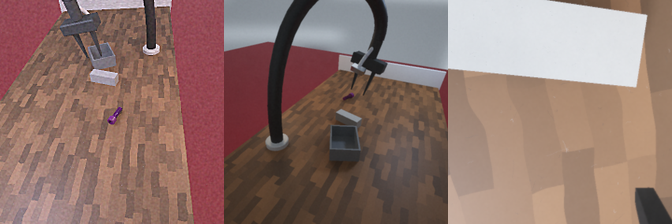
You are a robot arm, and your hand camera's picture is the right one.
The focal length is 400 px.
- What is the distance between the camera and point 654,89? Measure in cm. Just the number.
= 29
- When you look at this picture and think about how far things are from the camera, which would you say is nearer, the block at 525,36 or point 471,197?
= block at 525,36
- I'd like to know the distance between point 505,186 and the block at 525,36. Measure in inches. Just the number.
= 5
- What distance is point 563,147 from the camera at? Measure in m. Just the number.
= 0.29
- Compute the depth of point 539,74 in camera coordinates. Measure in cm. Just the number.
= 23
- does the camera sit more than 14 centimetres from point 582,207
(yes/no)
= yes
